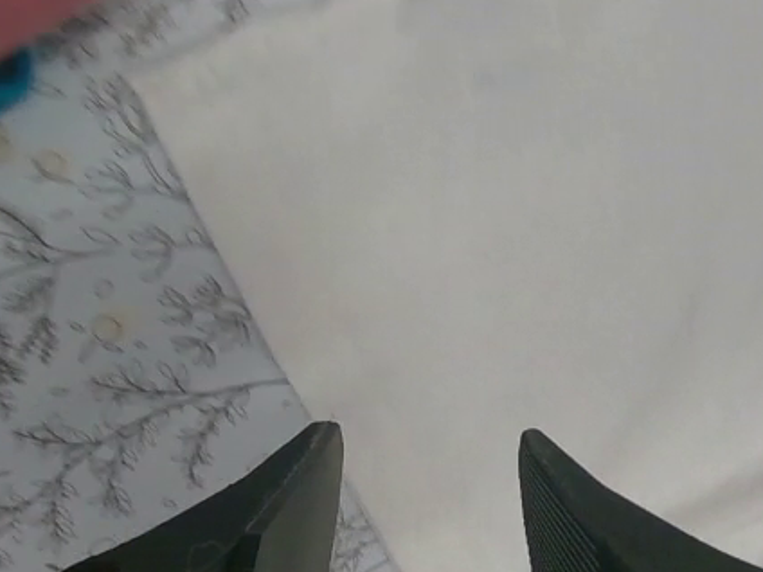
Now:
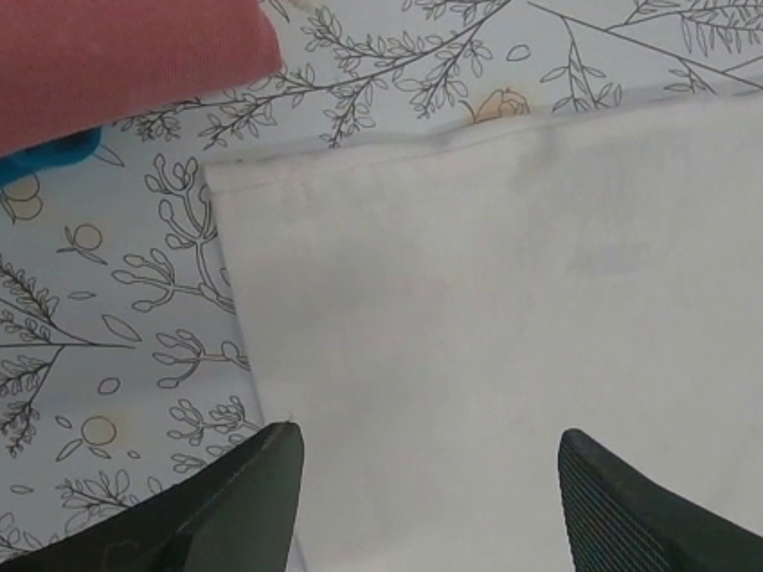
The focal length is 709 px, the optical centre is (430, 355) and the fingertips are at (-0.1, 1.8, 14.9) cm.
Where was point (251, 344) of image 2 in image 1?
[211, 227]
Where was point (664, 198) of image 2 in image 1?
out of view
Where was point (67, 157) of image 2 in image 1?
[10, 96]
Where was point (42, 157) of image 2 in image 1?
out of view
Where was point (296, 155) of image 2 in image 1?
[198, 46]
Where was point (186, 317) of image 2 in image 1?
[149, 214]
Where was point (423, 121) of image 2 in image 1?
out of view
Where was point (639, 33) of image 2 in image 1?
out of view
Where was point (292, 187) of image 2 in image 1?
[203, 77]
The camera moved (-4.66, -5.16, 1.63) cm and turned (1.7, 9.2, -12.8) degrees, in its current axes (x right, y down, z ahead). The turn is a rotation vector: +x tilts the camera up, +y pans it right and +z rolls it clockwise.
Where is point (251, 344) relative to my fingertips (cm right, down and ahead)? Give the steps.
Same point in image 1: (211, 227)
Lens distortion: small
Corrected for the turn = (211, 227) rotated by (-1.7, -9.2, 12.8) degrees = (116, 180)
Parallax in y = 180 − 344 = -164 px
Pixels from centre = 180 − 355 = -175 px
Depth = (focal length × move down − pixels from centre × move ahead) / parallax = (709 × (-5.16) − (-175) × 1.63) / (-164) = (-3658.44 − (-285.25)) / (-164) = -3373.19 / (-164) = 20.6 cm
Right of the camera = (x − centre x) × depth / focal length = (251 − 430) × 20.6 / 709 = -5.2 cm
Down from the camera = (y − centre y) × depth / focal length = (344 − 355) × 20.6 / 709 = -0.3 cm
From the fingertips = (right, down, depth) − fingertips = (-5.2, -0.3, 20.6) − (-0.1, 1.8, 14.9) = (-5.1, -2.1, 5.7) cm
If I closed now, would that point be between the fingertips? no
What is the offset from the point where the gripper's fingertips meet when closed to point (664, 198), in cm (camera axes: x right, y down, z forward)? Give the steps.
Same point in image 1: out of view, so can't triangulate
Depth by eye ≈ 21.8 cm
Right of the camera = (x − centre x) × depth / focal length = (664 − 430) × 21.8 / 709 = 7.2 cm
Down from the camera = (y − centre y) × depth / focal length = (198 − 355) × 21.8 / 709 = -4.8 cm
From the fingertips = (right, down, depth) − fingertips = (7.2, -4.8, 21.8) − (-0.1, 1.8, 14.9) = (7.3, -6.6, 6.9) cm
If I closed now, would that point be between the fingertips? no
